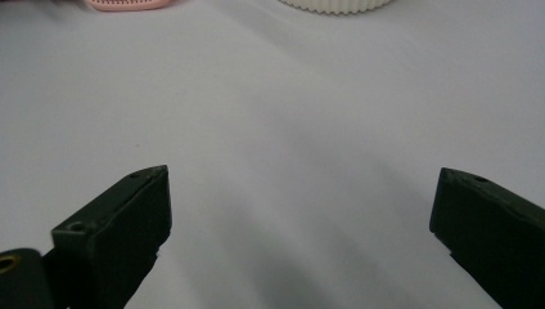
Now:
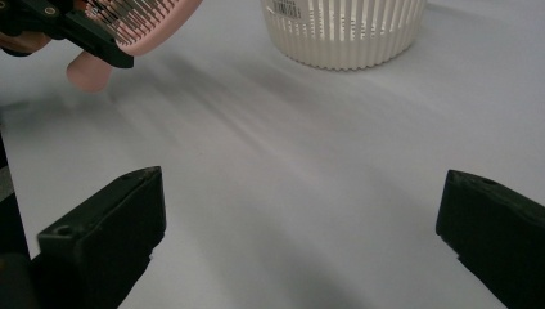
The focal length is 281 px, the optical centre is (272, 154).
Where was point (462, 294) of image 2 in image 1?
hidden
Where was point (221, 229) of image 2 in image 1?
[202, 168]
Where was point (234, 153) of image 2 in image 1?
[216, 94]
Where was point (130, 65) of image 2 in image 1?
moved
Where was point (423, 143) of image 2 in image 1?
[413, 87]
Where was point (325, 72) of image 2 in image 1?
[315, 16]
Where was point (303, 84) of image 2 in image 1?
[292, 27]
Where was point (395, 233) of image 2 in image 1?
[382, 172]
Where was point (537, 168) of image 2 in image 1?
[523, 112]
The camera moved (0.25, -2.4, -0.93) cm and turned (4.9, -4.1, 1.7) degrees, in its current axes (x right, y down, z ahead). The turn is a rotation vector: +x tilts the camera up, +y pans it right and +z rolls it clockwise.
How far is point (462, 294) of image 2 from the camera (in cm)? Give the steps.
Match in image 1: hidden, so can't triangulate
Depth ≈ 13.4 cm
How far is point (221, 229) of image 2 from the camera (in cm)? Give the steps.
Match in image 1: (202, 168)
Lens distortion: small
Without the rotation = (202, 168) rotated by (-4.9, 4.1, -1.7) degrees = (223, 194)
Shift in y = 194 − 229 = -35 px
Pixels from centre = 194 − 154 = 40 px
Depth = (focal length × move down − pixels from centre × move ahead) ÷ shift = (281 × (-2.4) − 40 × (-0.93)) ÷ (-35) = (-674.4 − (-37.2)) ÷ (-35) = -637.2 ÷ (-35) = 18.2 cm
